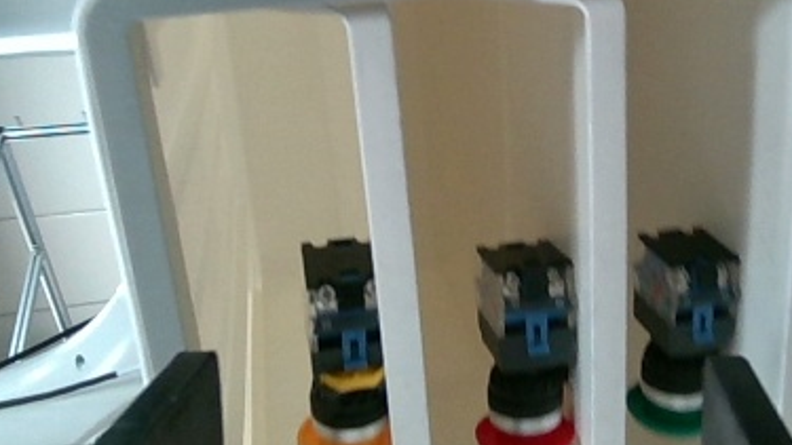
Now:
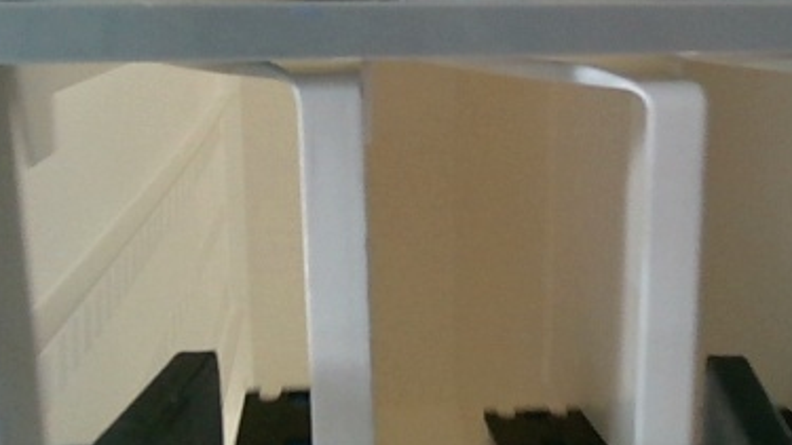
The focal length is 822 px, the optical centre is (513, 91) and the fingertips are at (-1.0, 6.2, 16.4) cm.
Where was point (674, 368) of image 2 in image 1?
[614, 208]
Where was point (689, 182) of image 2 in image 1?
[615, 67]
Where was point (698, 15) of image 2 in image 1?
out of view
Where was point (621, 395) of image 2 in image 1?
[577, 229]
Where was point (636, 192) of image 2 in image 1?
[580, 84]
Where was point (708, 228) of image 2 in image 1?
[634, 104]
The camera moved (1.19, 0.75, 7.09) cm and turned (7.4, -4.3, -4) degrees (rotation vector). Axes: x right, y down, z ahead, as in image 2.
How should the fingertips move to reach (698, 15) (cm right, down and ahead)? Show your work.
Same point in image 1: out of view, so can't triangulate
Depth by eye ≈ 15.8 cm
Right of the camera = (x - centre x) · depth / focal length = (698 - 513) · 15.8 / 822 = 3.6 cm
Down from the camera = (y - centre y) · depth / focal length = (15 - 91) · 15.8 / 822 = -1.5 cm
From the fingertips = (right, down, depth) - fingertips = (3.6, -1.5, 15.8) - (-1.0, 6.2, 16.4) = (4.6, -7.7, -0.6) cm
If I closed now, would that point be between the fingertips? no
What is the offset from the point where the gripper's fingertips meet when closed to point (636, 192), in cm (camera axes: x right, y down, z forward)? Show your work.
Same point in image 1: (580, 84)
Lens distortion: small
With the camera's turn undone = (580, 84) rotated by (-7.4, 4.3, 4) degrees = (640, 198)
Disparity in y = 198 - 192 = 6 px, too small to triangulate
Depth by eye ≈ 17.1 cm
Right of the camera = (x - centre x) · depth / focal length = (636 - 513) · 17.1 / 822 = 2.6 cm
Down from the camera = (y - centre y) · depth / focal length = (192 - 91) · 17.1 / 822 = 2.1 cm
From the fingertips = (right, down, depth) - fingertips = (2.6, 2.1, 17.1) - (-1.0, 6.2, 16.4) = (3.6, -4.1, 0.7) cm
If I closed now, would that point be between the fingertips? no
